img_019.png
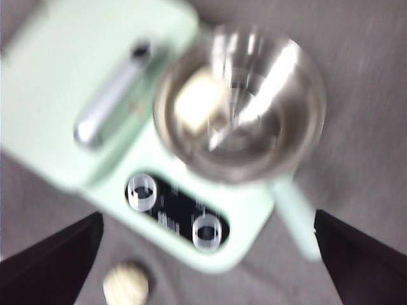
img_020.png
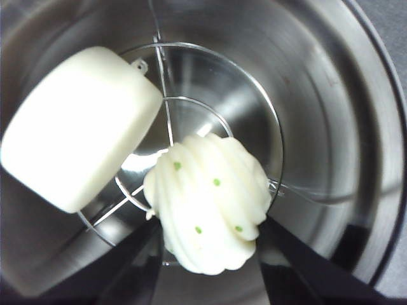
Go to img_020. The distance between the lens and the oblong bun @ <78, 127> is 0.099 metres.
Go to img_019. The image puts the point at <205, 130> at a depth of 0.294 metres.
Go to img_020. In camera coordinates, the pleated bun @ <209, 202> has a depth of 0.099 metres.
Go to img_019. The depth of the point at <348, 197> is 0.388 metres.
